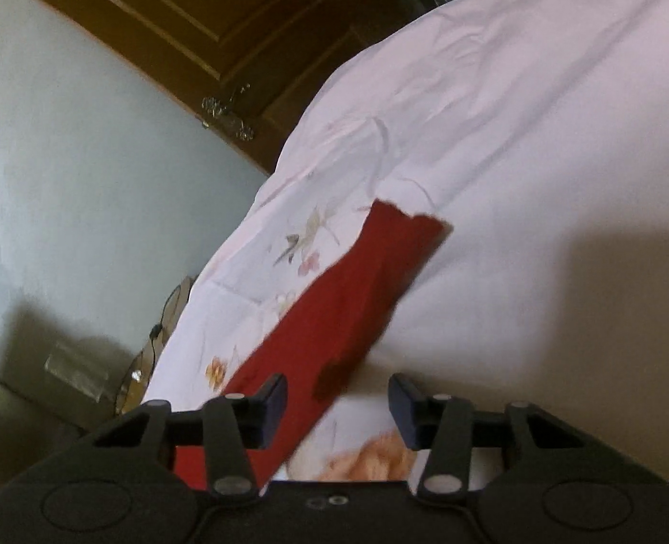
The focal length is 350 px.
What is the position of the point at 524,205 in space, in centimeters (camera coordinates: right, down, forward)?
(9.4, -3.4, 15.8)

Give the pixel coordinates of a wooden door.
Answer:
(215, 46)

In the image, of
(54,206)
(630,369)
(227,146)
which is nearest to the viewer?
(630,369)

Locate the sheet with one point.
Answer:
[540,165]

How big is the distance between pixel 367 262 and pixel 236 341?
5.79 inches

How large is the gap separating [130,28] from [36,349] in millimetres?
1076

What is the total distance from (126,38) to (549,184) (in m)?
1.214

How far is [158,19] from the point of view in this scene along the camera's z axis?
32.68 inches

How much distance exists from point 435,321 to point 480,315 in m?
0.022

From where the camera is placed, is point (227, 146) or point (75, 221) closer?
point (75, 221)

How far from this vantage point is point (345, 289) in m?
0.208

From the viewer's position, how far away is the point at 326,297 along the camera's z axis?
0.216m

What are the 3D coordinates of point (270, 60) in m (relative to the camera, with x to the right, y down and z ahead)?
(-0.212, -0.705, 1.030)

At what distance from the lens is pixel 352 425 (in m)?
0.154

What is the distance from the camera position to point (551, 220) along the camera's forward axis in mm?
143

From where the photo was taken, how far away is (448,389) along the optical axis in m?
0.136

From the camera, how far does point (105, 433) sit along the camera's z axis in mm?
68

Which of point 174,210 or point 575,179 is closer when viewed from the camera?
point 575,179

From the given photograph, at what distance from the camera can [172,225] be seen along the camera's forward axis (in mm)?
1087
